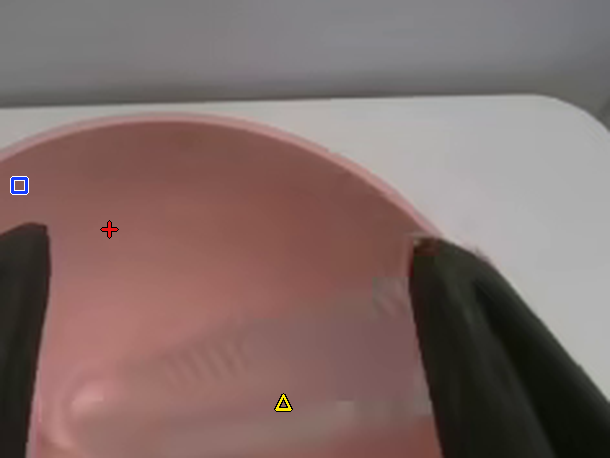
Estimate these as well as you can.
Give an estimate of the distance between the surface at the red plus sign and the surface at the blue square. approximately 3.0 centimetres
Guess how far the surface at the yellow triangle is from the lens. approximately 22.2 centimetres
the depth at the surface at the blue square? approximately 19.6 centimetres
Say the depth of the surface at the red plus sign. approximately 21.7 centimetres
